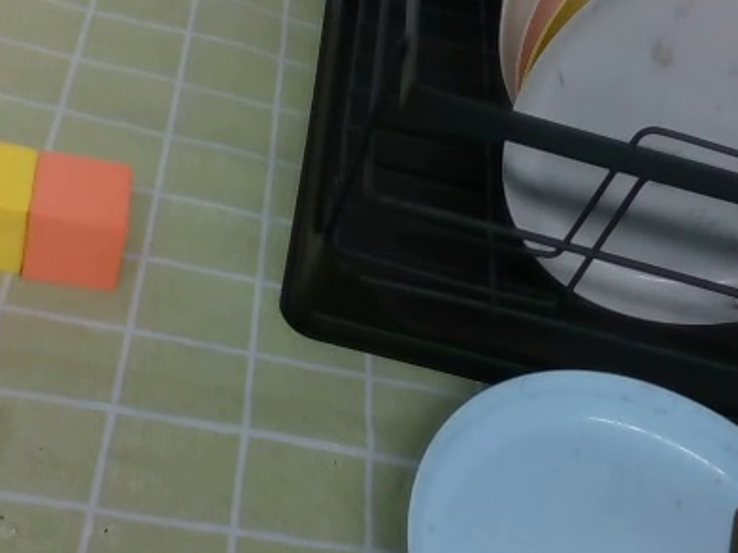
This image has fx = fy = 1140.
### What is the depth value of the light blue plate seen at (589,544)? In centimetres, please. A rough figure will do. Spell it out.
forty-five centimetres

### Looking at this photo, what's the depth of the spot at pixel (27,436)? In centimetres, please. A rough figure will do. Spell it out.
forty-two centimetres

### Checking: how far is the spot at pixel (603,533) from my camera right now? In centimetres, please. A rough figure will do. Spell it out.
forty-six centimetres

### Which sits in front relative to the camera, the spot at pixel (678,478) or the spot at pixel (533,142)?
the spot at pixel (533,142)

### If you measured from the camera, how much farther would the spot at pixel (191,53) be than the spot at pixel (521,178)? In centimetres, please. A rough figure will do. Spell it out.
thirteen centimetres

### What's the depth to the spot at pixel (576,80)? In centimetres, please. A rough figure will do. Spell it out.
forty-seven centimetres

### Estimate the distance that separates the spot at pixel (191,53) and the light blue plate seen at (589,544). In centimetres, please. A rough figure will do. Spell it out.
thirty-four centimetres

